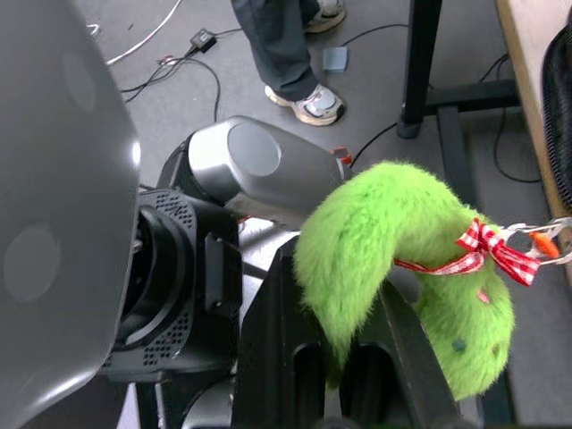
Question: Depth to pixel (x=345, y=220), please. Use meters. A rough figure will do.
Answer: About 0.06 meters

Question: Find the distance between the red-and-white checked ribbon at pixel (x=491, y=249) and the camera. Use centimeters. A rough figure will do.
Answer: About 8 centimeters

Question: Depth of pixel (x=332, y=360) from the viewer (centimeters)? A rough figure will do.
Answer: About 6 centimeters

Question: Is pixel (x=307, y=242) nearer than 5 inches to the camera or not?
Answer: Yep

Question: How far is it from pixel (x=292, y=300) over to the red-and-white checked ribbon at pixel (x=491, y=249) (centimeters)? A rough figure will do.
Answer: About 5 centimeters

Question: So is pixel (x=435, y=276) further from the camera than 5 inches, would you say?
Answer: Nope

